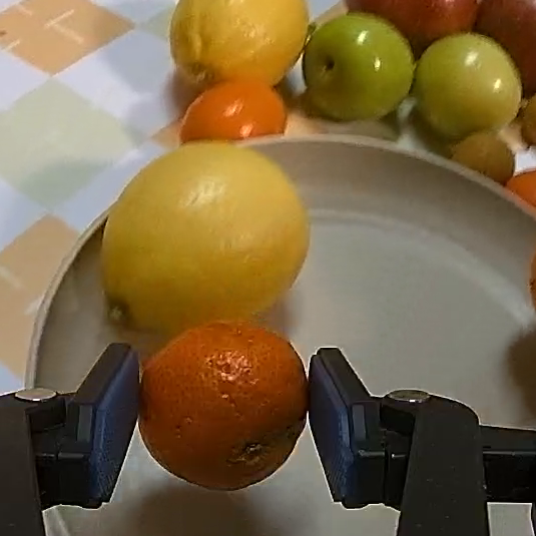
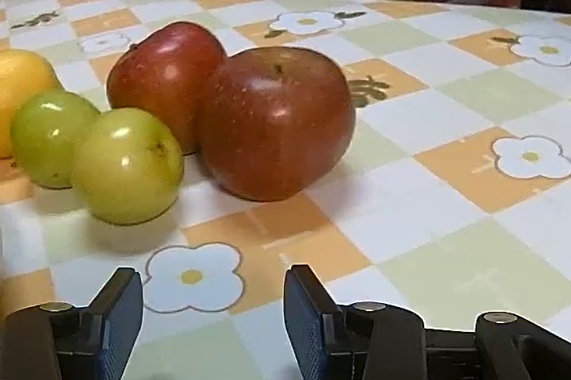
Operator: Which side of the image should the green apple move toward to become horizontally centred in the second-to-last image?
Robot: left
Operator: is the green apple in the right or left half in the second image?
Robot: left
